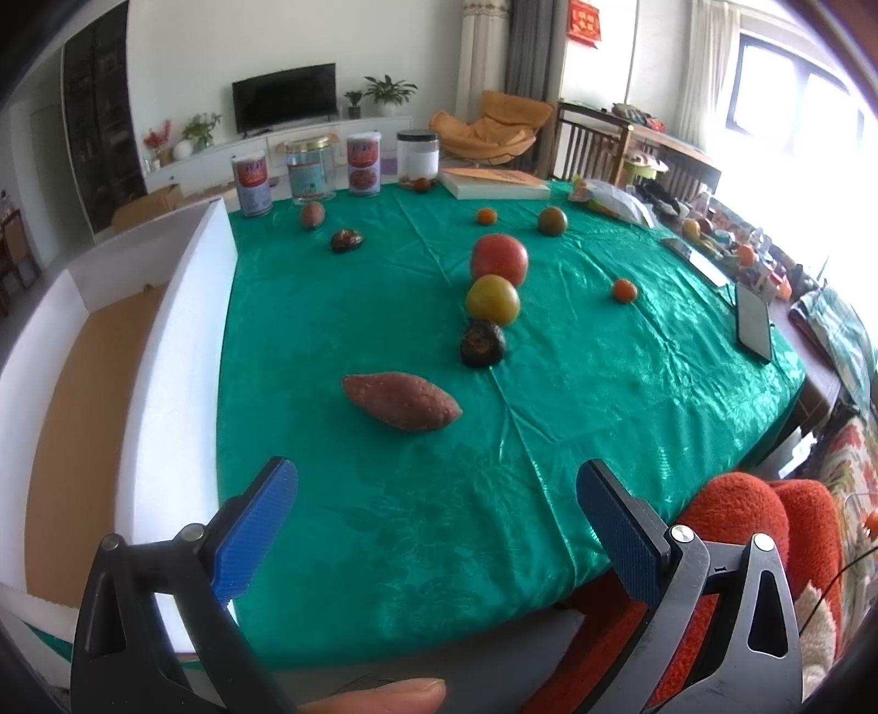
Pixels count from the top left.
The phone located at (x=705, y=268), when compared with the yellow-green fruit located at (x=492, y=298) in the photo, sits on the right.
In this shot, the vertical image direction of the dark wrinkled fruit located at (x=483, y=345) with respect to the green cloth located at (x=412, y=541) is up.
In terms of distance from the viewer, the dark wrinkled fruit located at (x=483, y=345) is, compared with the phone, closer.
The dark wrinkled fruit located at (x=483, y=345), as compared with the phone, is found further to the left in the image.
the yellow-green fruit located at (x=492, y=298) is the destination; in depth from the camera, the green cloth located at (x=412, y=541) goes farther
